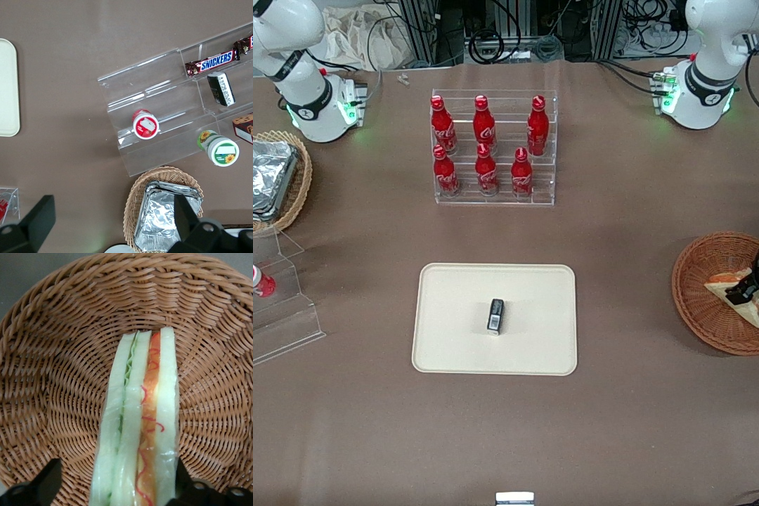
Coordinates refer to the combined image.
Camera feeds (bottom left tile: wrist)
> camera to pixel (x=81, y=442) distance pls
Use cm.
About 23.2cm.
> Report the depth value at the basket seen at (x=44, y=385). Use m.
About 0.222m.
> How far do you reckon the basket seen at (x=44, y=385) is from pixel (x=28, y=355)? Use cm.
About 3.9cm.
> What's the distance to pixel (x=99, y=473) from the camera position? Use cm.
About 12.1cm.
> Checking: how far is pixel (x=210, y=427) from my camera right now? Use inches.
About 7.8in.
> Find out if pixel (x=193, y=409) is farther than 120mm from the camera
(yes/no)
Yes.
